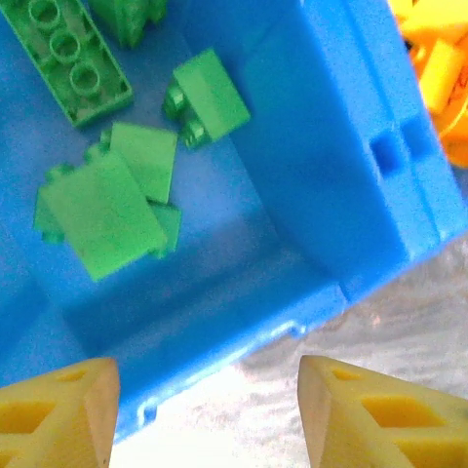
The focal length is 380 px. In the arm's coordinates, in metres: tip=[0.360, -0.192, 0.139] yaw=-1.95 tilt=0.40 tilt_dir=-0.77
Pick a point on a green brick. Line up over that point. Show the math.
Green brick: at (96, 202)
Going straight down, the gripper lands at: (172, 282)
Gap right in the picture ~ -0.031 m
Gap up in the picture ~ 0.043 m
Picture right, in the arm's axes = (cos(yaw), sin(yaw)) = (cos(-1.95), sin(-1.95)) = (-0.370, -0.929)
Picture up, in the arm's axes = (-sin(yaw), cos(yaw)) = (0.929, -0.370)
Move = gap right * picture right + gap up * picture up = -0.031 * (-0.370, -0.929) + 0.043 * (0.929, -0.370) = (0.051, 0.013) m
Target = tip + move = (0.360, -0.192) + (0.051, 0.013) = (0.411, -0.179) m
Length of the move = sqrt(0.051**2 + 0.013**2) = 0.053 m
Lined up to begin with (within 0.02 m)? 0.053 >= 0.02, so no
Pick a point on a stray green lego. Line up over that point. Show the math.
Stray green lego: at (57, 33)
Going straight down, the gripper lands at: (172, 282)
Gap right in the picture ~ -0.050 m
Gap up in the picture ~ 0.115 m
Picture right, in the arm's axes = (cos(yaw), sin(yaw)) = (cos(-1.95), sin(-1.95)) = (-0.370, -0.929)
Picture up, in the arm's axes = (-sin(yaw), cos(yaw)) = (0.929, -0.370)
Move = gap right * picture right + gap up * picture up = -0.050 * (-0.370, -0.929) + 0.115 * (0.929, -0.370) = (0.125, 0.004) m
Target = tip + move = (0.360, -0.192) + (0.125, 0.004) = (0.485, -0.188) m
Length of the move = sqrt(0.125**2 + 0.004**2) = 0.125 m
Lined up to begin with (within 0.02 m)? 0.125 >= 0.02, so no
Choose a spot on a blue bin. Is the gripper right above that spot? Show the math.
Blue bin: at (330, 194)
Going straight down, the gripper lands at: (172, 282)
Gap right in the picture ~ 0.049 m
Gap up in the picture ~ 0.045 m
Picture right, in the arm's axes = (cos(yaw), sin(yaw)) = (cos(-1.95), sin(-1.95)) = (-0.370, -0.929)
Picture up, in the arm's axes = (-sin(yaw), cos(yaw)) = (0.929, -0.370)
Move = gap right * picture right + gap up * picture up = 0.049 * (-0.370, -0.929) + 0.045 * (0.929, -0.370) = (0.024, -0.062) m
Target = tip + move = (0.360, -0.192) + (0.024, -0.062) = (0.384, -0.254) m
Length of the move = sqrt(0.024**2 + (-0.062)**2) = 0.066 m
Lined up (within 0.02 m)? 0.066 >= 0.02, so no
